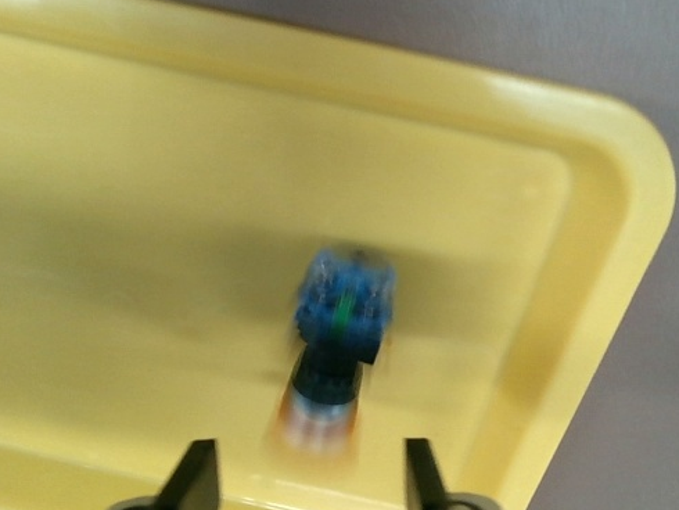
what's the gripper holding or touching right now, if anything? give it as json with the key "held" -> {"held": null}
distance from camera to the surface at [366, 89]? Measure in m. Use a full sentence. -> The picture puts the surface at [366, 89] at a depth of 0.170 m.
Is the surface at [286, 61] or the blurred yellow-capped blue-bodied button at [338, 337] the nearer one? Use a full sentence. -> Between the surface at [286, 61] and the blurred yellow-capped blue-bodied button at [338, 337], the one more in the foreground is the surface at [286, 61].
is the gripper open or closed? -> the gripper is open.
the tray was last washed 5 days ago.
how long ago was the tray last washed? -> 5 days ago
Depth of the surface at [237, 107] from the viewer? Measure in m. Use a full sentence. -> The distance between the lens and the surface at [237, 107] is 0.198 m.
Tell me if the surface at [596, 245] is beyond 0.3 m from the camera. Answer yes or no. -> no
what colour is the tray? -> the tray is yellow.
